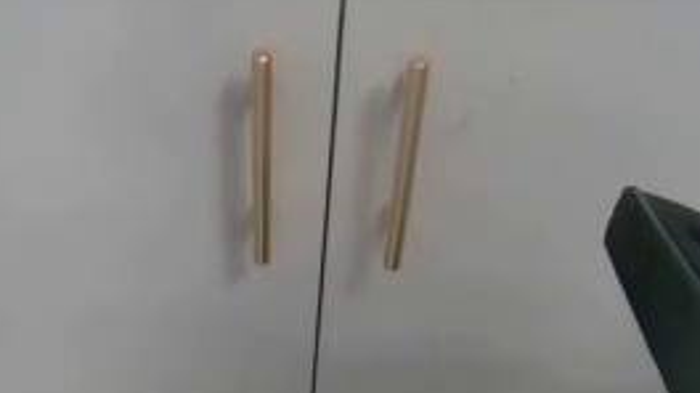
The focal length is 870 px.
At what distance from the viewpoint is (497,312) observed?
0.60 m

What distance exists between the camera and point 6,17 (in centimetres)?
43.2

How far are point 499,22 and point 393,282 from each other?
0.20 metres

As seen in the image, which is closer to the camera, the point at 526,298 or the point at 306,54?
the point at 306,54

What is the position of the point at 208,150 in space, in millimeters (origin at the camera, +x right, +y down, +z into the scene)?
(-83, -27, 498)

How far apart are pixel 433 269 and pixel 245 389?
182 mm

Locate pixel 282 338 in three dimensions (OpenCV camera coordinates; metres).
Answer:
(-0.049, 0.101, 0.612)

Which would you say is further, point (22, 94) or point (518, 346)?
point (518, 346)

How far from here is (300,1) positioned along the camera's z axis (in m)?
0.44

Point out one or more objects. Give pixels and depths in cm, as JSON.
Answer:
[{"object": "cabinet doors", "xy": [338, 277], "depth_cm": 57.2}]

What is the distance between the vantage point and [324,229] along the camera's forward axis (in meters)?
0.54

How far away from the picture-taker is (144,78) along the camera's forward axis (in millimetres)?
462

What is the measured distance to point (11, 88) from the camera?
461 millimetres

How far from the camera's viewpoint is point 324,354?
0.62 metres

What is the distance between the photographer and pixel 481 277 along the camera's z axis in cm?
58.0

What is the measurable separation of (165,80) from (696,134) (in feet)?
0.97

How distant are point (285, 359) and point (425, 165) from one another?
20.0 cm
